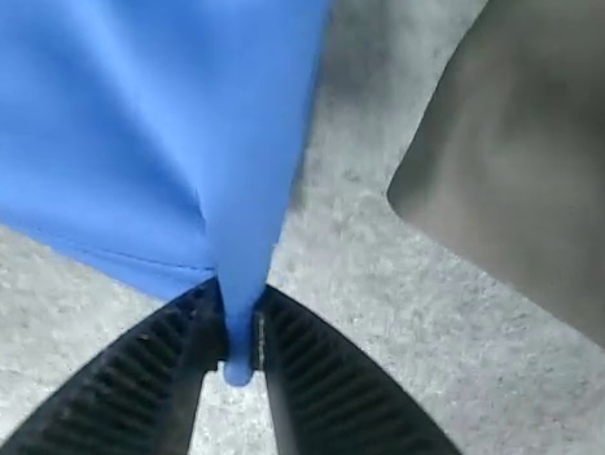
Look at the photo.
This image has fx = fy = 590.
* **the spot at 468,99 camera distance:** 16 cm.
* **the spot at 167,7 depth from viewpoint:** 14 cm.
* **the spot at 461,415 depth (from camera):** 24 cm.
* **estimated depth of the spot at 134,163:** 16 cm.
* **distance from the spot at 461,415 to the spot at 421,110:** 14 cm.
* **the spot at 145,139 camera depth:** 16 cm.
